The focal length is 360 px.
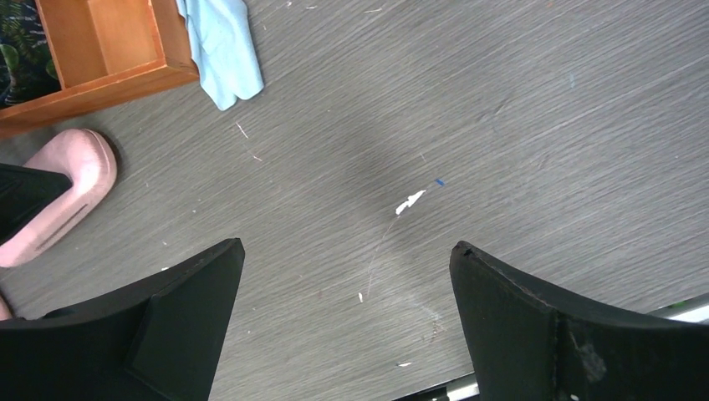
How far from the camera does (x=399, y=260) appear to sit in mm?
292

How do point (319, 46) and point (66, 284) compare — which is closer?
point (319, 46)

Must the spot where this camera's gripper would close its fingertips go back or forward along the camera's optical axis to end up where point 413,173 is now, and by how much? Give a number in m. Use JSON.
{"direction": "forward", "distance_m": 0.130}

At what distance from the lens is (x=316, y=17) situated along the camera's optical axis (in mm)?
274

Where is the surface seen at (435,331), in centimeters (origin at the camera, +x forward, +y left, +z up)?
(29.6, -7.0, -10.4)

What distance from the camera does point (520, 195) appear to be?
26.7cm

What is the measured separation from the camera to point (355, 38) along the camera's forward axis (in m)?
0.271

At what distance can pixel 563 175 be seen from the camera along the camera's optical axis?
26.0cm

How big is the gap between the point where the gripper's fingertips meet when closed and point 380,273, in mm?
155

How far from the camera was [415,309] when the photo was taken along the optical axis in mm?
296

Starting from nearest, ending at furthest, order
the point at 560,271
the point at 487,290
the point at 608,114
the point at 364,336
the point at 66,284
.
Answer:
the point at 487,290, the point at 608,114, the point at 560,271, the point at 364,336, the point at 66,284

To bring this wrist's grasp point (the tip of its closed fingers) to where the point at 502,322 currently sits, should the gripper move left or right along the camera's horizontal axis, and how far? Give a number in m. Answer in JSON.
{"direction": "right", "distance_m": 0.044}

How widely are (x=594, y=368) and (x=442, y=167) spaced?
8.76 inches

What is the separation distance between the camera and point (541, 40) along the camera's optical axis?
24.9 centimetres

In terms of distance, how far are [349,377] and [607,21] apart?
334 millimetres

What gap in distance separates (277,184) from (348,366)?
0.557 feet

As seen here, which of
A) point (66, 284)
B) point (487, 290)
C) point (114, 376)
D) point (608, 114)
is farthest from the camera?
point (66, 284)

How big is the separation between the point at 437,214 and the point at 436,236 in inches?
0.71

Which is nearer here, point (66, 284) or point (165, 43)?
point (165, 43)

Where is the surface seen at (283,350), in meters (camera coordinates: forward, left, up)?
(0.325, 0.061, -0.131)

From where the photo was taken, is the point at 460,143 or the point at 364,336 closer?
the point at 460,143

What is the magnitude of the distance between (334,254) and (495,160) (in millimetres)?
145

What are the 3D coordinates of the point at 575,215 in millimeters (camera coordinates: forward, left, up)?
(263, -165, -8)

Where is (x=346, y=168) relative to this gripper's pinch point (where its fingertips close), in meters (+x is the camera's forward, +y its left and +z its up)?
(0.139, 0.000, 0.047)

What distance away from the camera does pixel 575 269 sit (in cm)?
26.8

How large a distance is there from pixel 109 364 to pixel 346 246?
0.769 feet

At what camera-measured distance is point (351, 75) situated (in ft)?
0.906
